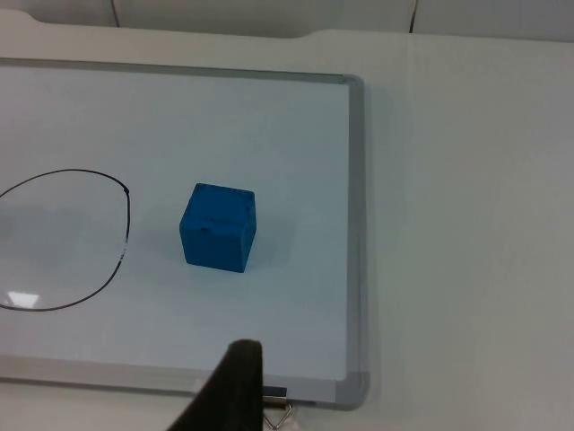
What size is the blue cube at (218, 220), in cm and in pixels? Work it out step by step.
Actual size ≈ 6.9 cm
Opposite edges: (211, 267), (224, 187)
Size in the image = √((224 − 211)² + (267 − 187)²) = 81 px
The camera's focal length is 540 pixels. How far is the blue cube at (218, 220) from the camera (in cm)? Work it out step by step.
Depth = focal length × actual size ÷ size in the image = 540 × 6.9 ÷ 81 = 46.0 cm
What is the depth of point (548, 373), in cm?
40.8
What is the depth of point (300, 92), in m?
0.620
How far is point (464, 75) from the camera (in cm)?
64.8
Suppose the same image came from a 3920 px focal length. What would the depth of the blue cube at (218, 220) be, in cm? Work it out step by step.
Depth = focal length × actual size ÷ size in the image = 3920 × 6.9 ÷ 81 = 333.9 cm
